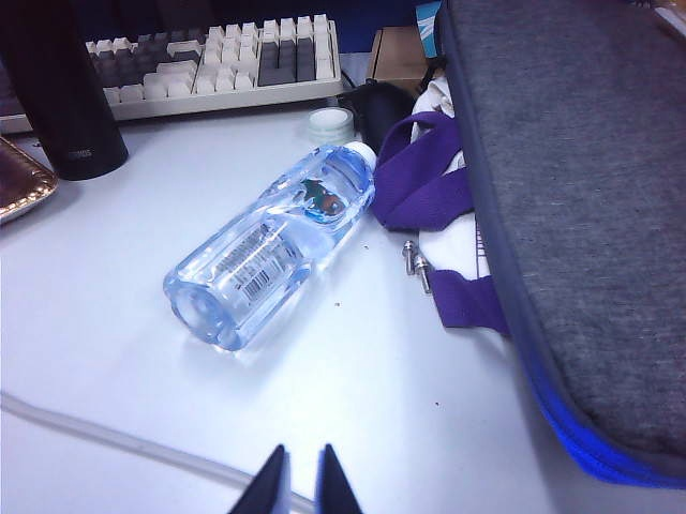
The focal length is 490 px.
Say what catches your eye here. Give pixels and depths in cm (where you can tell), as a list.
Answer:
- grey bag (579, 214): 23.3 cm
- purple-and-white cloth (429, 192): 30.7 cm
- white table (129, 353): 27.6 cm
- mineral water bottle (274, 247)

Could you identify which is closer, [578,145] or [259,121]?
[578,145]

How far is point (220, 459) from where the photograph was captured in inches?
8.80

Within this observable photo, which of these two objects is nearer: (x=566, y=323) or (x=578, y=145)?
(x=566, y=323)

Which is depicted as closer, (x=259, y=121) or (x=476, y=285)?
(x=476, y=285)

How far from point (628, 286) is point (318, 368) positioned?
0.492 feet

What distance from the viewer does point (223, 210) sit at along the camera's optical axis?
0.380m

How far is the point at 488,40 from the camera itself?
1.182 feet

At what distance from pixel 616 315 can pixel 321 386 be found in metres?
0.139

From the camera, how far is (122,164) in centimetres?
44.8

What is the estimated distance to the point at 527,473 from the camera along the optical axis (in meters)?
0.208

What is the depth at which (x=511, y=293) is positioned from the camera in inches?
8.24

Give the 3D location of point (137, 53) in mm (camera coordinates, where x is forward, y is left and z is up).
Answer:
(531, 229, 220)

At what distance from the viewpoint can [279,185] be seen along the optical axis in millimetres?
301

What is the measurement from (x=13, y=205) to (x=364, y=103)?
29.8cm

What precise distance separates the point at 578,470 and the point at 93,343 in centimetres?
26.0

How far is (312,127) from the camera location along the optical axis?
0.456m

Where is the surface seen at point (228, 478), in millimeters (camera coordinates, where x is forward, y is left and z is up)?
(217, 53, -99)
